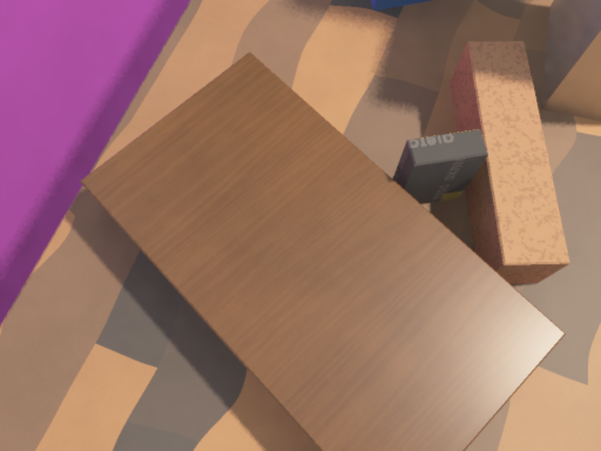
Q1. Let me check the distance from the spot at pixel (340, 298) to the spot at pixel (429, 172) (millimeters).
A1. 72mm

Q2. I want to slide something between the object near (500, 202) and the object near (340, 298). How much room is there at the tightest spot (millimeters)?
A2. 4mm

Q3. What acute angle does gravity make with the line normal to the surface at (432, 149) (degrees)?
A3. 0°

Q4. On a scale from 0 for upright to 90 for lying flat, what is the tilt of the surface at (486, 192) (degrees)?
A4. 1°

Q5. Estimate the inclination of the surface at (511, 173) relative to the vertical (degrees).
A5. 90°

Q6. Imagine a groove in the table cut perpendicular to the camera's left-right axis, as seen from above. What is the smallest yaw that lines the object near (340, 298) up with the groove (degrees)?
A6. 44°

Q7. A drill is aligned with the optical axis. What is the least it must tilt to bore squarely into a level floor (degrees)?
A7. 21°

